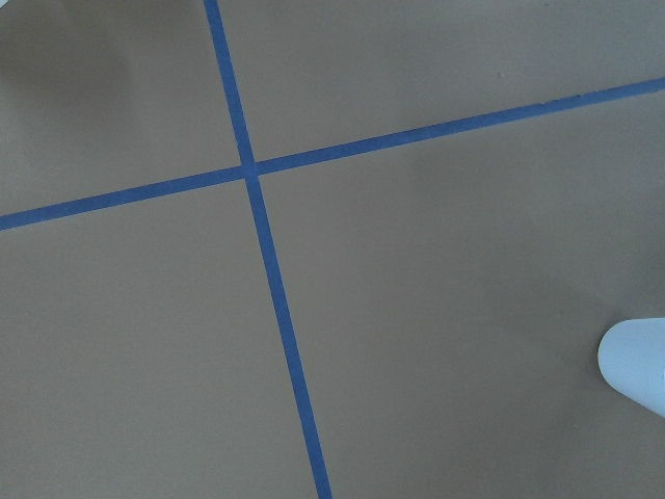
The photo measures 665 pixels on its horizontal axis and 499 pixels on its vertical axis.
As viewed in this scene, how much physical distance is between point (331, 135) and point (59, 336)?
9.59 inches

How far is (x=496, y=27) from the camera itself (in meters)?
0.379

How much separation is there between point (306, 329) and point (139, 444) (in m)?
0.143

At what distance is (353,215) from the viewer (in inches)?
14.29

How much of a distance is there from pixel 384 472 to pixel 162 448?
0.162m

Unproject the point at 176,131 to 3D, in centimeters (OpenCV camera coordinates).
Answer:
(-11.5, -8.9, 35.4)

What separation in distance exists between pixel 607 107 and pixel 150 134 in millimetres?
355

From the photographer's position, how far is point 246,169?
14.08 inches

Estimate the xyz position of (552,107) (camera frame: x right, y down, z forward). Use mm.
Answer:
(173, -114, 380)

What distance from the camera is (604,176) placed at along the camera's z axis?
0.381 m

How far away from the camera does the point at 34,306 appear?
341 mm

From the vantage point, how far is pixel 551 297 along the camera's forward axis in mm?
373

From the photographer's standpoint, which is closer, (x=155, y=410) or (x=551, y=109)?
(x=155, y=410)

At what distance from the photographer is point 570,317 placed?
0.373 metres

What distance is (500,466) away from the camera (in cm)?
36.5

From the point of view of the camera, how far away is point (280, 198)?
359 millimetres

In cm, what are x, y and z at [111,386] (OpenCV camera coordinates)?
(-15.7, 9.5, 34.3)

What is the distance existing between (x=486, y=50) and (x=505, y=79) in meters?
0.027

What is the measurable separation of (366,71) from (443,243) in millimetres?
144

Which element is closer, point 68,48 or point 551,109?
point 68,48
